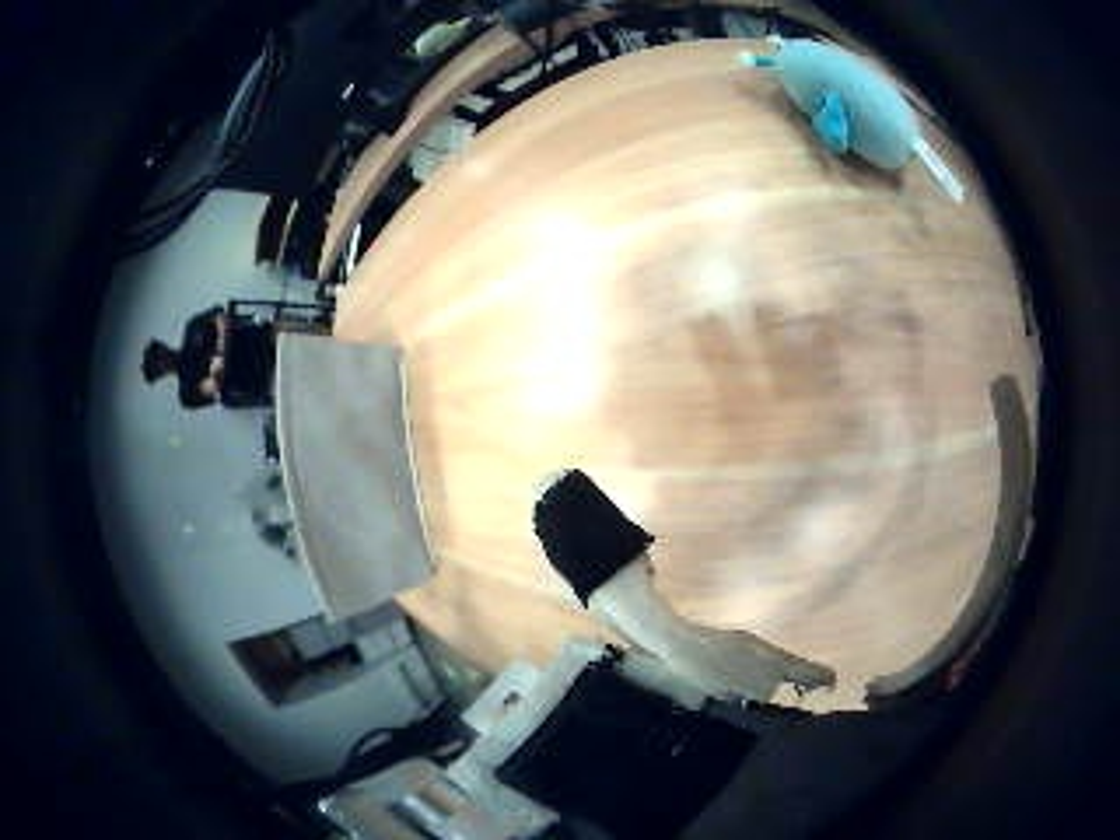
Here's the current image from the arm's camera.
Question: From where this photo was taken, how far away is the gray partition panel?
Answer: 24.4 centimetres

